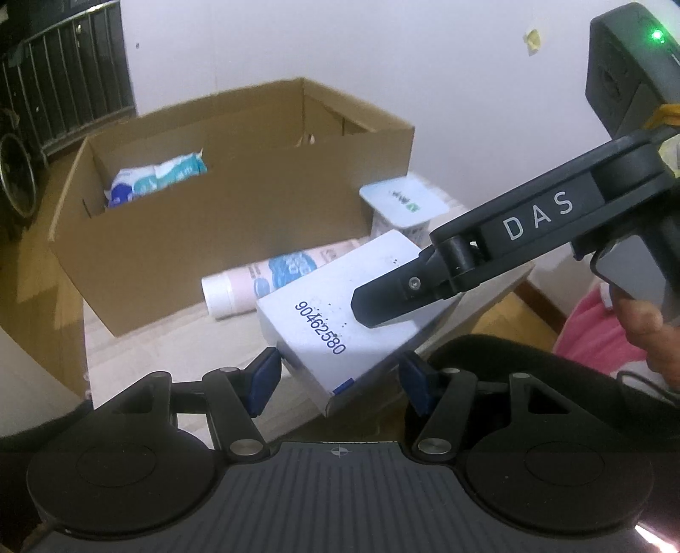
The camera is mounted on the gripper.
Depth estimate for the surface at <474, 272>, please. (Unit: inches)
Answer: 4.0in
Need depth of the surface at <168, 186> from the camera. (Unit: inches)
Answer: 6.9in
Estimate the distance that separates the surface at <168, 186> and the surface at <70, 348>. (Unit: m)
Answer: 0.934m
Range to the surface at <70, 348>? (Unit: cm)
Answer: 72.7cm
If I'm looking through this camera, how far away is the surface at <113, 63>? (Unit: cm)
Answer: 119.6cm
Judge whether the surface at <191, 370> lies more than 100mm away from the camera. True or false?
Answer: True
